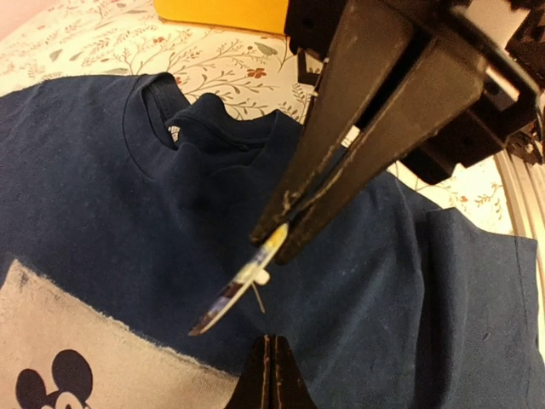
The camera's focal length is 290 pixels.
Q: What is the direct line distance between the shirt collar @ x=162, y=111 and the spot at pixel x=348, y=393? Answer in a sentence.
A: The straight-line distance between the shirt collar @ x=162, y=111 and the spot at pixel x=348, y=393 is 0.220 m.
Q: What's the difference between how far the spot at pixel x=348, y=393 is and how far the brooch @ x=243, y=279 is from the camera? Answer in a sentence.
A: Along the optical axis, the spot at pixel x=348, y=393 is offset behind the brooch @ x=243, y=279 by 0.051 m.
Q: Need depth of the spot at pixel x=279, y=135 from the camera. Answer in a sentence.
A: The spot at pixel x=279, y=135 appears at a camera distance of 0.196 m.
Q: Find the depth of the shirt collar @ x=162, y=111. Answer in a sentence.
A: Relative to the camera, the shirt collar @ x=162, y=111 sits at a depth of 0.203 m.
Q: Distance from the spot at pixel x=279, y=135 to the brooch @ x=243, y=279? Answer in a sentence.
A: distance from the brooch @ x=243, y=279 to the spot at pixel x=279, y=135 is roughly 0.144 m
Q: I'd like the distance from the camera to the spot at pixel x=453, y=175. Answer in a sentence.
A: The estimated depth of the spot at pixel x=453, y=175 from the camera is 0.212 m.
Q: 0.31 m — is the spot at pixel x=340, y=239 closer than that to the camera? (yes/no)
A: Yes.
